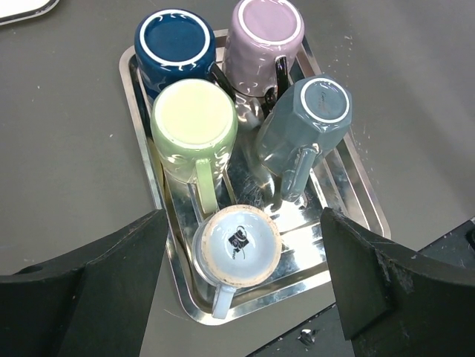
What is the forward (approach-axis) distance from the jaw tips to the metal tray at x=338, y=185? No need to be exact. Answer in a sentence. In the pointing direction, the distance still to close between the jaws and the metal tray at x=338, y=185 is 15 cm.
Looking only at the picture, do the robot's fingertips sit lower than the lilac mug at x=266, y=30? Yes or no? Yes.
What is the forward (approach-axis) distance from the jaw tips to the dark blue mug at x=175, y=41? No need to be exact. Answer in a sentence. In the pointing direction, the distance still to close between the jaws and the dark blue mug at x=175, y=41 is 21 cm.
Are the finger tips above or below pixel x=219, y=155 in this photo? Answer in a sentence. In the photo, the finger tips are below pixel x=219, y=155.
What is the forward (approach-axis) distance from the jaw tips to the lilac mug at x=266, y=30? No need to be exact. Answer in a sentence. In the pointing direction, the distance still to close between the jaws and the lilac mug at x=266, y=30 is 24 cm.
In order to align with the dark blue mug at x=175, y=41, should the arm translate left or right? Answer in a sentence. Aligning the TCP with the dark blue mug at x=175, y=41 requires a shift to the left.
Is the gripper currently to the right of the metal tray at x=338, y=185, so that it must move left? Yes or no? no
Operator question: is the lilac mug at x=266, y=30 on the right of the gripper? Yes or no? yes
